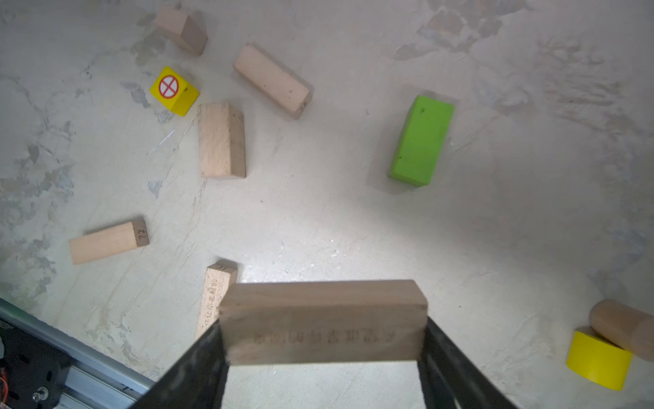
What distance is pixel x=530, y=332 from the camera at? Answer in a sentence. Relative to the camera, pixel x=530, y=332 sits at a depth of 7.7 inches.
Give an estimate of the distance between pixel x=530, y=332 and pixel x=360, y=387. Answer in a sentence. Going straight from pixel x=530, y=332 to pixel x=360, y=387 covers 6.1 inches.
Can you tell how far pixel x=431, y=154 is from the camera? Answer in a sentence. The camera sees pixel x=431, y=154 at a depth of 7.0 inches.
